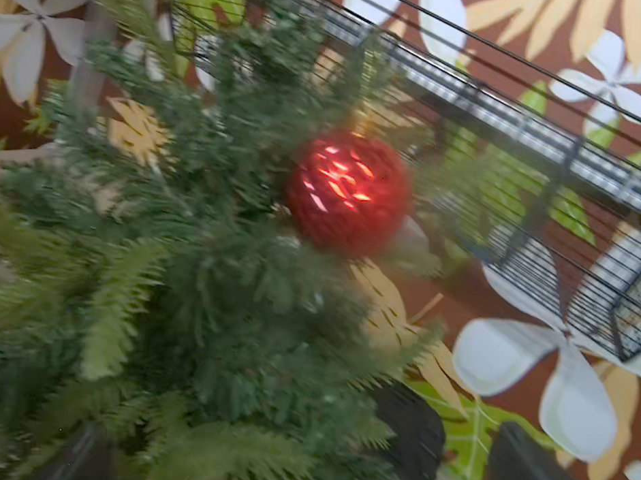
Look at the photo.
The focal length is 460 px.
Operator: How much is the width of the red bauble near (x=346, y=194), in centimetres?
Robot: 5.1 cm.
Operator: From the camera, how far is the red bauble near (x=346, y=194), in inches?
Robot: 7.3 in.
